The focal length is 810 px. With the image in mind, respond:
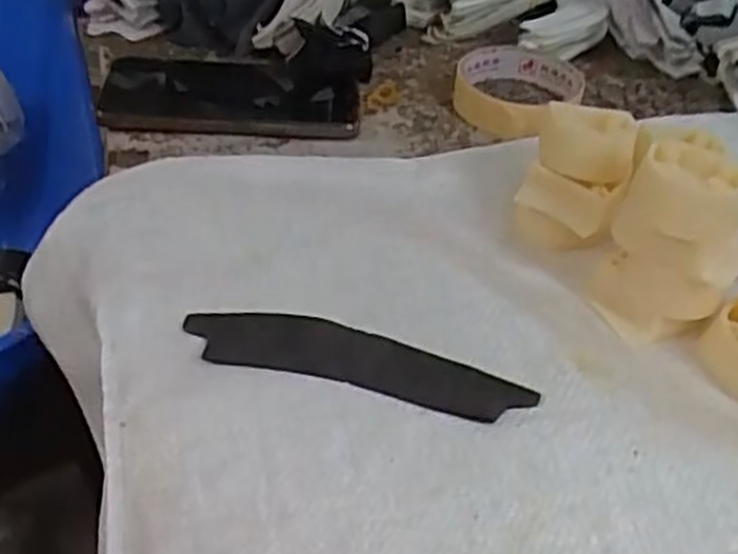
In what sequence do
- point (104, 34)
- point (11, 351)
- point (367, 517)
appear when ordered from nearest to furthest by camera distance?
point (367, 517) → point (11, 351) → point (104, 34)

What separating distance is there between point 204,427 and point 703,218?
23.4 centimetres

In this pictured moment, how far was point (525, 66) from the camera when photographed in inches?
23.21

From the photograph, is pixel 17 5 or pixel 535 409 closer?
pixel 535 409

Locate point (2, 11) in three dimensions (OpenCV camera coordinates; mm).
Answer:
(-357, -259, 793)

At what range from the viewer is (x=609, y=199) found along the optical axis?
0.420m

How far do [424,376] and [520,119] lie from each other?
0.225m

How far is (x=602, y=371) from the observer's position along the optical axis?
360 mm

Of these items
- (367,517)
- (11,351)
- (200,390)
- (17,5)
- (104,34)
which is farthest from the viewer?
(17,5)

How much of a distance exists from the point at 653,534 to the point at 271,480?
0.486 ft

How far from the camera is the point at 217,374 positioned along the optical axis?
353mm

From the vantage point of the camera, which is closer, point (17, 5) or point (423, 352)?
point (423, 352)

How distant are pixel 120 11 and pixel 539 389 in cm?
42.4

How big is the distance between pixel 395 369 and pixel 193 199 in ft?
0.502

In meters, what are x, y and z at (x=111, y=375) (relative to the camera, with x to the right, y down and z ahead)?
(-0.112, 0.043, 0.354)

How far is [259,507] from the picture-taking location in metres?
0.307

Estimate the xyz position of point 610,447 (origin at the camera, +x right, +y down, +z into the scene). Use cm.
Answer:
(9.8, 6.9, 32.9)

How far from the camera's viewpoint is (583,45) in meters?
0.634

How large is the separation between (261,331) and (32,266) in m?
0.148

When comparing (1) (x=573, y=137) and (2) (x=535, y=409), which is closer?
(2) (x=535, y=409)

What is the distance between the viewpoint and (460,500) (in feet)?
1.043

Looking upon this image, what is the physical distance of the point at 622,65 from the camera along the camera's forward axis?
63.3 cm

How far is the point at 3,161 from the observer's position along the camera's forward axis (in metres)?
0.787
